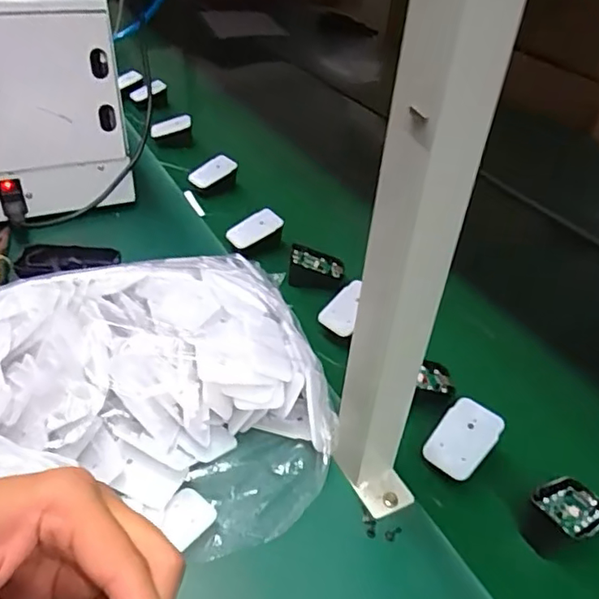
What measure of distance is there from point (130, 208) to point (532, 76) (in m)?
1.029

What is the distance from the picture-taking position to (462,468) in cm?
46.4

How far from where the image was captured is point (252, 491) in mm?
449

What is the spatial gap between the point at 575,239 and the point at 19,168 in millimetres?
739

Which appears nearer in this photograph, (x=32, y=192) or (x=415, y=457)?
(x=415, y=457)

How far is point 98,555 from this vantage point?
214 millimetres

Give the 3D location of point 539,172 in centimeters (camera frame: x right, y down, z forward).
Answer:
(52.5, -27.8, 123.3)

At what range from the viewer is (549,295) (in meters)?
0.783

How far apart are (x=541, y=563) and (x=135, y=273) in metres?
0.432

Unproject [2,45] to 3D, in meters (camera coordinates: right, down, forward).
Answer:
(-0.326, -0.278, 0.617)

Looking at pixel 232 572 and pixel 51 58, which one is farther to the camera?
pixel 51 58

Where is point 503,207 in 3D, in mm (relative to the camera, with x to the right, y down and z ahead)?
(306, -138, 843)

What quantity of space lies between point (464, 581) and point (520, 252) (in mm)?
514

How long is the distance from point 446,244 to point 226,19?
167.0 centimetres

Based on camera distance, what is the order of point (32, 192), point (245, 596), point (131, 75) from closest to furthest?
1. point (245, 596)
2. point (32, 192)
3. point (131, 75)

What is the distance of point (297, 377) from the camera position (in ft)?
1.589

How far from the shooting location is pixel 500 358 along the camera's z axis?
587 mm

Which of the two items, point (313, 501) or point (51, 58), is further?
point (51, 58)

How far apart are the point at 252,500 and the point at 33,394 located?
19.2 centimetres

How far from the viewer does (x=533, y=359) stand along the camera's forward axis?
0.592 metres

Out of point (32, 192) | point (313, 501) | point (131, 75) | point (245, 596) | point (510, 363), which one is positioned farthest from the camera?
point (131, 75)

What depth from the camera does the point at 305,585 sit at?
0.400 meters

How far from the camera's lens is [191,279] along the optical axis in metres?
0.548
